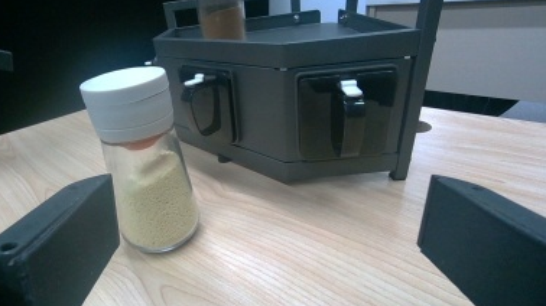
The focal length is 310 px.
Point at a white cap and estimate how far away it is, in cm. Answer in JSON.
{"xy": [126, 94], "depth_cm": 19.9}
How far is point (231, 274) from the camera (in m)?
0.24
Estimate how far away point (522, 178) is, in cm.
31.1
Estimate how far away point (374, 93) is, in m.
0.27
